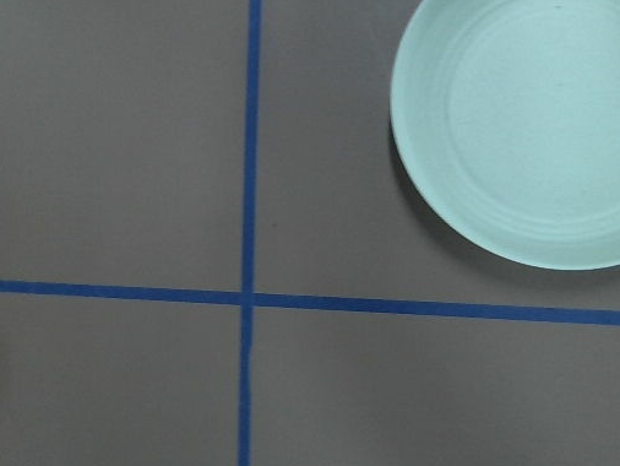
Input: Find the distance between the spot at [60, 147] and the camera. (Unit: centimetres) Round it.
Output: 48 centimetres
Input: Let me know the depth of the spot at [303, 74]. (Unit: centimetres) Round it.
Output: 44 centimetres
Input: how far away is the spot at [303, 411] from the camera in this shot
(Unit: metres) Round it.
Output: 0.44 metres
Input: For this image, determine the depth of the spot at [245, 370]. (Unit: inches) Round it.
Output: 18 inches
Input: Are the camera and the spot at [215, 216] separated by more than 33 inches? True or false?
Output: false
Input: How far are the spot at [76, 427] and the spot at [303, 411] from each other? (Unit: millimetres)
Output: 195 millimetres
